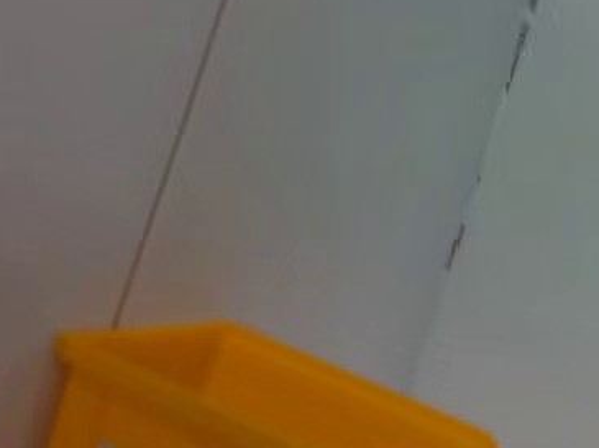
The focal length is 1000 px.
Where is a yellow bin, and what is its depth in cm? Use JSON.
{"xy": [207, 412], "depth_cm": 45.1}
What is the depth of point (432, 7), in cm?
70.5
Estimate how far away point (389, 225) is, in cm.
74.4
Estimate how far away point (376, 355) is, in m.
0.79
